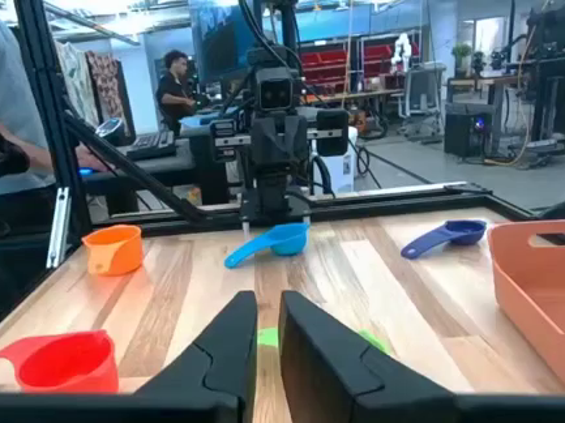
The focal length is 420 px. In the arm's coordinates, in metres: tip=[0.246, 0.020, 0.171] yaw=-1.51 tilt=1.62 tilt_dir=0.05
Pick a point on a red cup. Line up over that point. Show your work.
Red cup: at (64, 363)
Spot straight below the gripper: below the image
Error right in the image ≈ -0.177 m
Error up in the image ≈ 0.225 m
Image right, in the arm's axes = (cos(yaw), sin(yaw)) = (cos(-1.51), sin(-1.51)) = (0.061, -0.998)
Image up, in the arm's axes = (-sin(yaw), cos(yaw)) = (0.998, 0.061)
Move = error right × image right + error up × image up = -0.177 × (0.061, -0.998) + 0.225 × (0.998, 0.061) = (0.214, 0.190) m
Target = tip + move = (0.246, 0.020) + (0.214, 0.190) = (0.460, 0.210) m
Length of the move = √(0.214² + 0.190²) = 0.286 m
Already lined up (within 0.02 m)? 0.286 ≥ 0.02, so no
